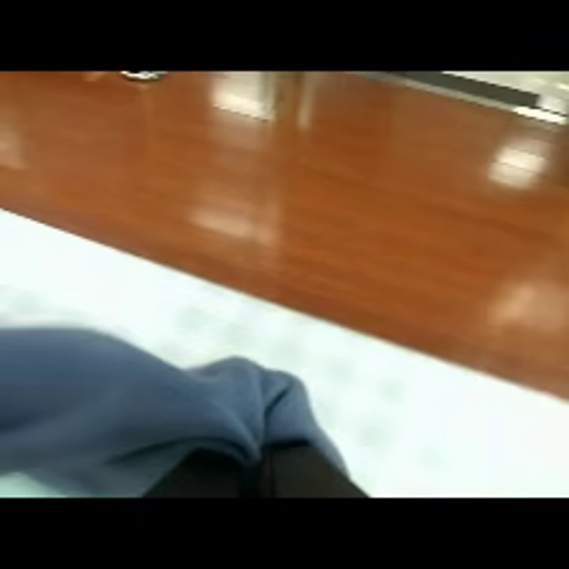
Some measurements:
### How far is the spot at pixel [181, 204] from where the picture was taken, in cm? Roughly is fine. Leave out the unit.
107

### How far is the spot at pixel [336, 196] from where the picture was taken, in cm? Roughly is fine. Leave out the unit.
109

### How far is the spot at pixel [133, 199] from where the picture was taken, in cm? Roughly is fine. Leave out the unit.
107

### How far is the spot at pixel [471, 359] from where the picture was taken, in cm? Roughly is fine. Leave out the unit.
85

